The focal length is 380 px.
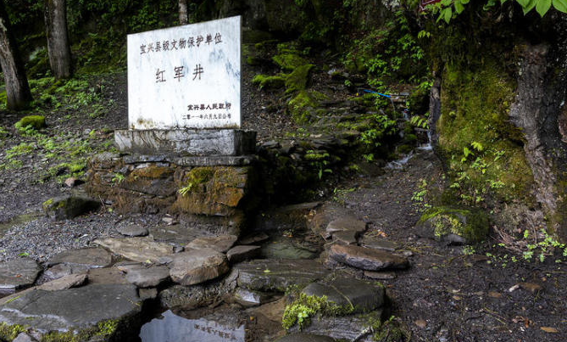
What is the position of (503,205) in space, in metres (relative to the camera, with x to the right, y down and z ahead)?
(2.09, 0.33, 3.48)

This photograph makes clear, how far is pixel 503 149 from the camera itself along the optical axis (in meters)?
3.57

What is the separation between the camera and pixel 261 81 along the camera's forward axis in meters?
10.1

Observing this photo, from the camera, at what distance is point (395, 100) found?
864cm

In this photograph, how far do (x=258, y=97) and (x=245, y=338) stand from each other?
7.70 metres

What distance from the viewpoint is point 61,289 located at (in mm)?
3225

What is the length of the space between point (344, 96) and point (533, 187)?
20.8 ft

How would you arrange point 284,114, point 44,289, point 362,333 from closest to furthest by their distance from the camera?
1. point 362,333
2. point 44,289
3. point 284,114

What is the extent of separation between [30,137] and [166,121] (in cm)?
586

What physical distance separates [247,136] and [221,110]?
447mm

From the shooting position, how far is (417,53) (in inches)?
382

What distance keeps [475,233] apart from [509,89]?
4.58ft

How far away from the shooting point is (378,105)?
851 cm

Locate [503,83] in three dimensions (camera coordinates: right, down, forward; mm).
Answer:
(2113, -836, 3517)

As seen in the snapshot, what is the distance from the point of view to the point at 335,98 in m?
9.14

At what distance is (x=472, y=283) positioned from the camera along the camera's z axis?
9.56 ft

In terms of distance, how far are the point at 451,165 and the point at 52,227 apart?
4812 mm

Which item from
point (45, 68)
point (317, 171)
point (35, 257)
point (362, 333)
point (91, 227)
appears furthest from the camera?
point (45, 68)

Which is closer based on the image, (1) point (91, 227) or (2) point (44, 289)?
(2) point (44, 289)

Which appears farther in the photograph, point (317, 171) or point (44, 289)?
point (317, 171)

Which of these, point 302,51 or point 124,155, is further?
point 302,51

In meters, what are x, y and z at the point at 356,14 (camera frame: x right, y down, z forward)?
(2.35, -4.96, 12.06)

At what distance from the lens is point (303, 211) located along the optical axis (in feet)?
17.0
